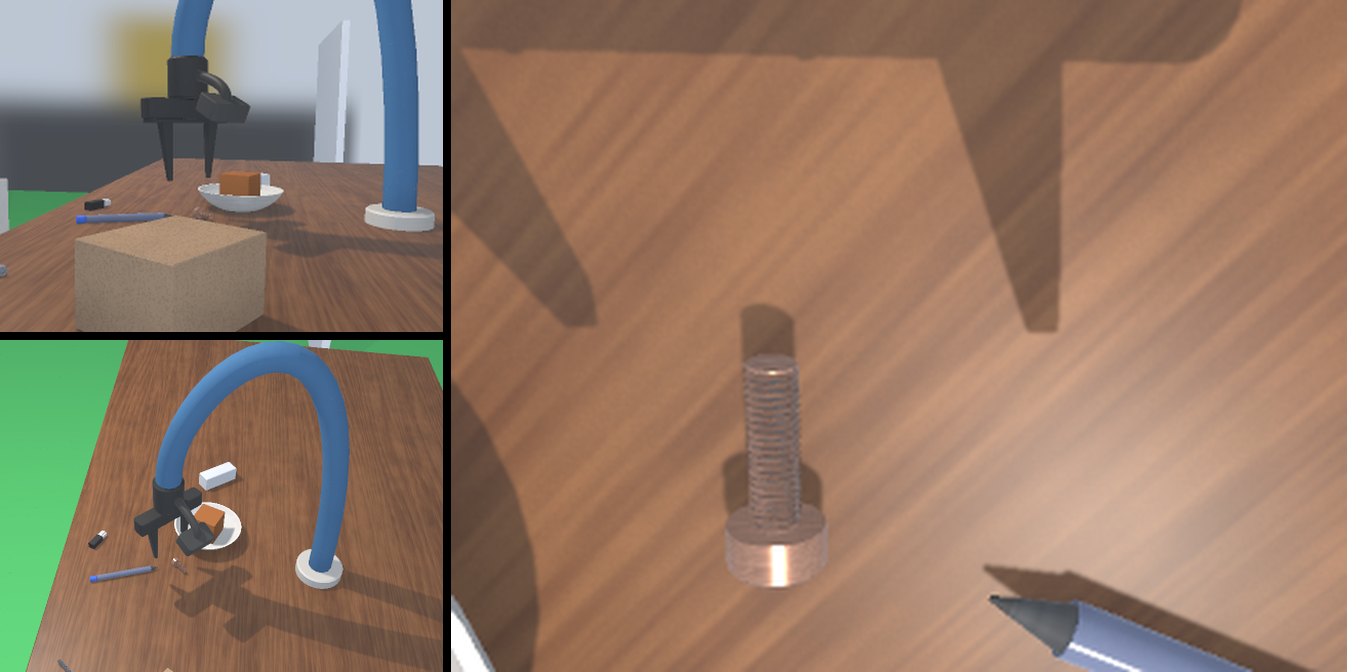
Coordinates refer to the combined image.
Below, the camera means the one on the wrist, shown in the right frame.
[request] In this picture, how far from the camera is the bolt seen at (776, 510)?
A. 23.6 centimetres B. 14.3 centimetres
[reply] B
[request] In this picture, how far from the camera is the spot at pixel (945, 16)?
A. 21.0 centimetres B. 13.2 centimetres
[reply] B
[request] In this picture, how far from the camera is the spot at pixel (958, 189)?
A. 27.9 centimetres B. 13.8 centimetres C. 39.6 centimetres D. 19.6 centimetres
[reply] B
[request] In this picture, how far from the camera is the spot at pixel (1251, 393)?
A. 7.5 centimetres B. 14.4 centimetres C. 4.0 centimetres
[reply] B
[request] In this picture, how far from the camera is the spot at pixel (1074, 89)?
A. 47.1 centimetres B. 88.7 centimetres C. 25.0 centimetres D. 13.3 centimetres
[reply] D
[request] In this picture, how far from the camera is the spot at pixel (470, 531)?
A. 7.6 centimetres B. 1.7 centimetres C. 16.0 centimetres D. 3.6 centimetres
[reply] C
